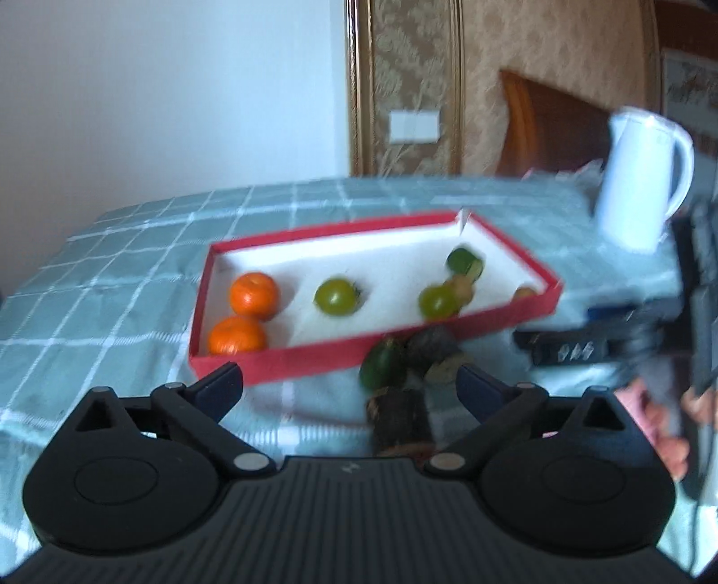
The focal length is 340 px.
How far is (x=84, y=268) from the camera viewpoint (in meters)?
0.382

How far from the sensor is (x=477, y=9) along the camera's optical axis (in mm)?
823

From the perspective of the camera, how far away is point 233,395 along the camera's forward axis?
128 mm

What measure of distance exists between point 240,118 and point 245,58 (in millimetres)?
175

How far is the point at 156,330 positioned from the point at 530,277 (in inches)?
14.47

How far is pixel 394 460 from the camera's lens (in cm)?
6.1

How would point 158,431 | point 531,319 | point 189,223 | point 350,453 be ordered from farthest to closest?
point 189,223 > point 531,319 > point 350,453 > point 158,431

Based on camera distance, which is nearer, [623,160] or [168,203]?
[623,160]

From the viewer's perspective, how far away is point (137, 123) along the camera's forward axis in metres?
0.689

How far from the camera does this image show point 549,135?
3.508 feet

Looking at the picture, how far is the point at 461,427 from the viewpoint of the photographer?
0.602ft

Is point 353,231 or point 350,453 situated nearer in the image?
point 350,453

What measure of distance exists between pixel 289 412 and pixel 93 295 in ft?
0.997

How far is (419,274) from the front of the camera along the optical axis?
34.1 cm

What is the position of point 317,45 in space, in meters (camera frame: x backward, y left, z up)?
(-0.770, 0.089, 0.676)

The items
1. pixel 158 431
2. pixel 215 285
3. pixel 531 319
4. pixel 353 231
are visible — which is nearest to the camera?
pixel 158 431

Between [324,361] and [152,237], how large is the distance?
1.330 feet

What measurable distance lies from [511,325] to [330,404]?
0.541ft

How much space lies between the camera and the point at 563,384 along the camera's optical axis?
0.667 ft

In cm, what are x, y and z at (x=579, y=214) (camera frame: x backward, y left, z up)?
(-53.8, -45.6, 13.8)

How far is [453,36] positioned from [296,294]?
1.004 meters

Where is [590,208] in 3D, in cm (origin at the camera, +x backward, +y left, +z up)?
(-57.4, -52.2, 16.3)

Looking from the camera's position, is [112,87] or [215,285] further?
[112,87]
